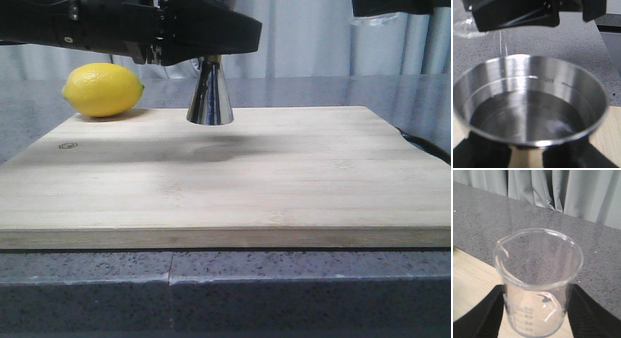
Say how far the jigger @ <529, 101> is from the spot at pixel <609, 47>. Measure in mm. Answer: 715 mm
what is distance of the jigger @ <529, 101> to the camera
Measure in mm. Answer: 132 mm
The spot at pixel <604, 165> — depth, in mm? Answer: 74 mm
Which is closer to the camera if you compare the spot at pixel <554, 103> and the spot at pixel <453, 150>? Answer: The spot at pixel <453, 150>
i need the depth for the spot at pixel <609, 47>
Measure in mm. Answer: 793 mm
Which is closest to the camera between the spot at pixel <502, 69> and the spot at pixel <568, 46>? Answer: The spot at pixel <502, 69>
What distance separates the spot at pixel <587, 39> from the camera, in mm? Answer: 542 mm
